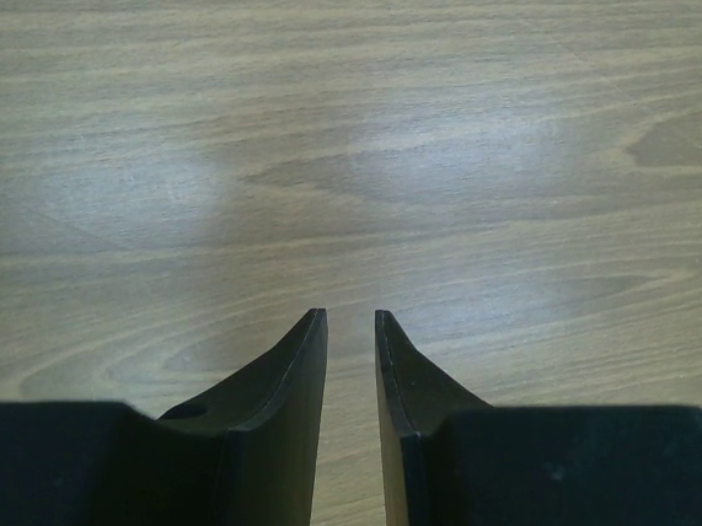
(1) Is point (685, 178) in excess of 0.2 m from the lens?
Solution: Yes.
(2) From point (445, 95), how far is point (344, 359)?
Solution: ~0.131 m.
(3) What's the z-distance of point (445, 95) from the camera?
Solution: ~0.215 m.
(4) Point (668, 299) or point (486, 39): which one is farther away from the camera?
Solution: Point (668, 299).
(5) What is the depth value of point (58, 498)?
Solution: ~0.031 m.
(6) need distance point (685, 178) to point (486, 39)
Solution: ~0.136 m.
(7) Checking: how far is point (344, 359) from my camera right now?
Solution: ~0.231 m.
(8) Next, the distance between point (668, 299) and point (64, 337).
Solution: ~0.305 m.
